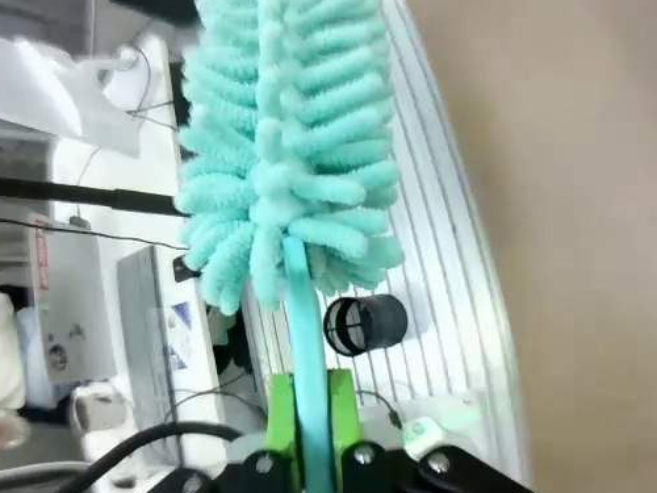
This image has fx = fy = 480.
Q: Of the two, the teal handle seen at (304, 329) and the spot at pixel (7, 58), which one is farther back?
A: the spot at pixel (7, 58)
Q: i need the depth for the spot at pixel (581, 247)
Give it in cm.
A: The depth is 41.7 cm.
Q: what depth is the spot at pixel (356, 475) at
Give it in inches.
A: I'd estimate 3.8 in.
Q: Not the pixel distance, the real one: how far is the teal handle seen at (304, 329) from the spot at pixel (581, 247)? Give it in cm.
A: About 38.0 cm, straight-line.
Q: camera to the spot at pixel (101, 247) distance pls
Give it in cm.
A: 95.9 cm or so.
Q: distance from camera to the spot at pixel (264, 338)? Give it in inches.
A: Estimated at 31.7 in.
